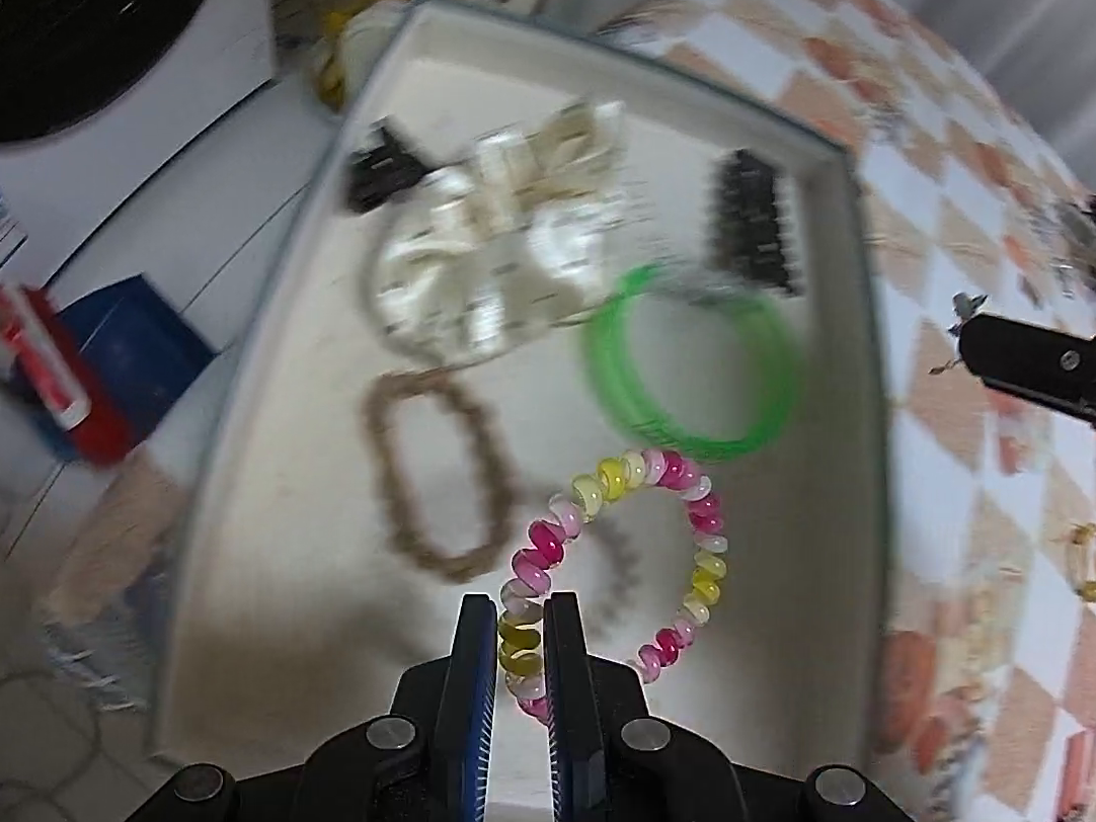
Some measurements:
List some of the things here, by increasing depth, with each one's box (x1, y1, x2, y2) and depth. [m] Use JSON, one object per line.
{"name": "cream satin scrunchie", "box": [371, 102, 626, 366], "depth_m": 0.177}
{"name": "green coiled bracelet", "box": [584, 263, 799, 463], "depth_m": 0.210}

